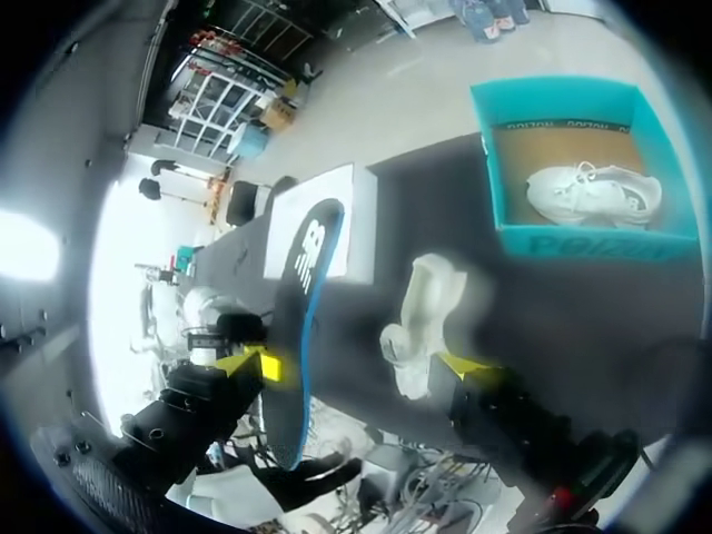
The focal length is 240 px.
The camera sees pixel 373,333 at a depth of 1.8 ft.
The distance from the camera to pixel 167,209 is 11.0 ft.
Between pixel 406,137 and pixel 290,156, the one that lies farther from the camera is pixel 290,156.
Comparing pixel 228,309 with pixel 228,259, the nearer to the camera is pixel 228,309.
